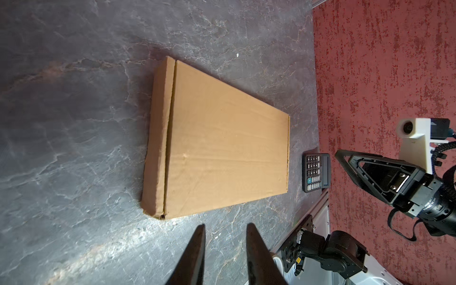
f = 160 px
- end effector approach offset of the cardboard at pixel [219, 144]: 132 millimetres
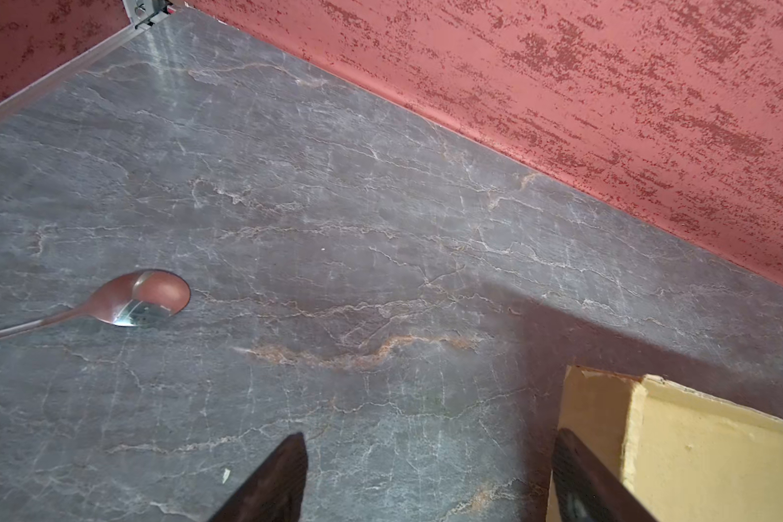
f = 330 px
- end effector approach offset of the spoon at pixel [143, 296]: 116 millimetres
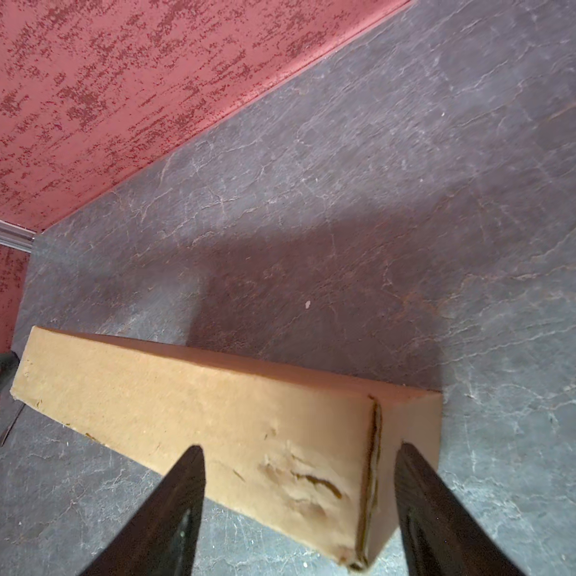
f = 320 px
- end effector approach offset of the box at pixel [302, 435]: 20 millimetres
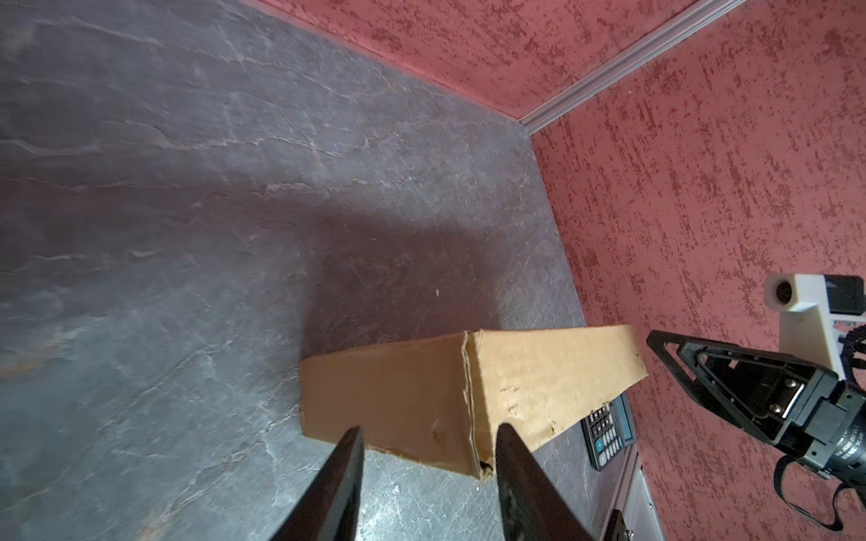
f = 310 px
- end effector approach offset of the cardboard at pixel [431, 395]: 34 millimetres
